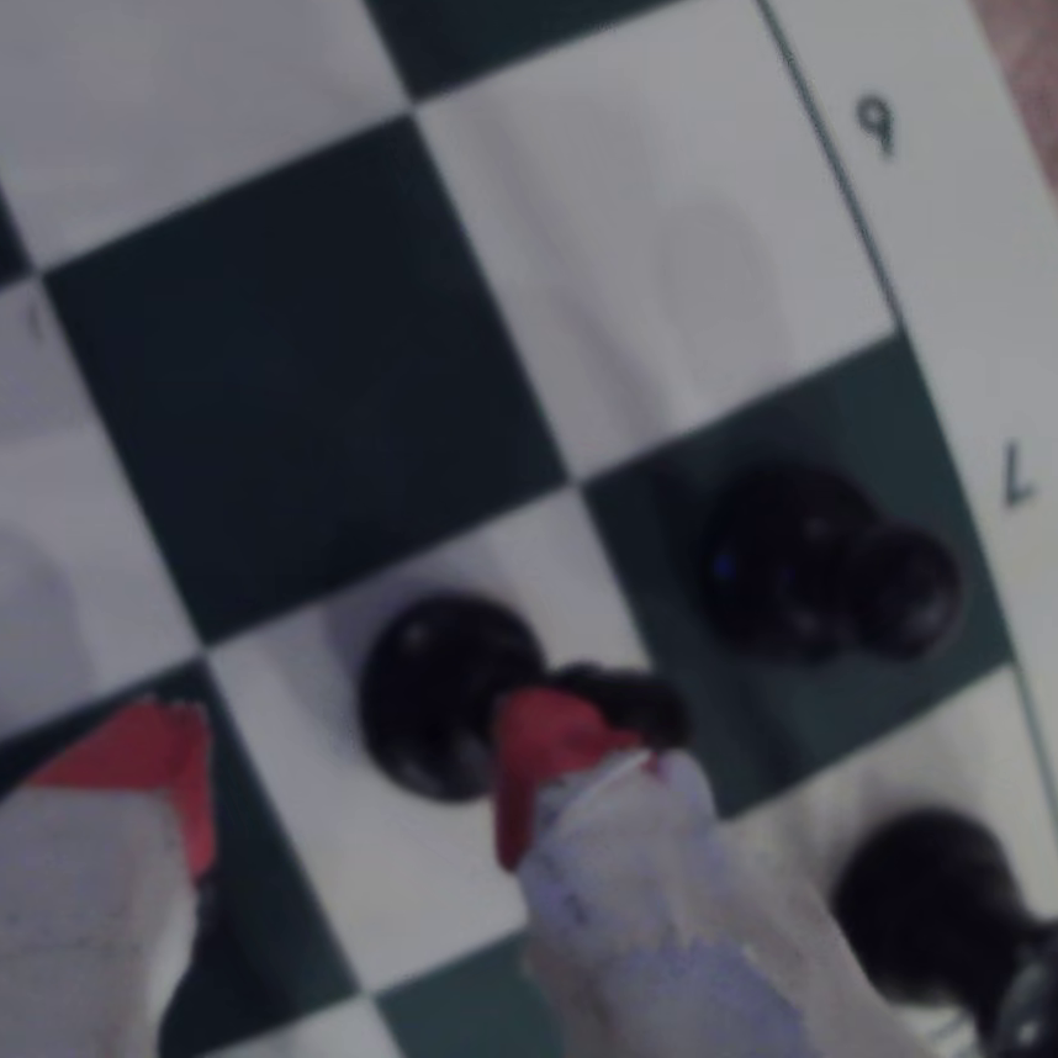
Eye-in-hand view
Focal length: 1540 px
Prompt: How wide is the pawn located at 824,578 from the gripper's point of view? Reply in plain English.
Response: About 17 millimeters.

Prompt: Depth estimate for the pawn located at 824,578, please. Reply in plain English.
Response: Somewhere near 120 millimeters.

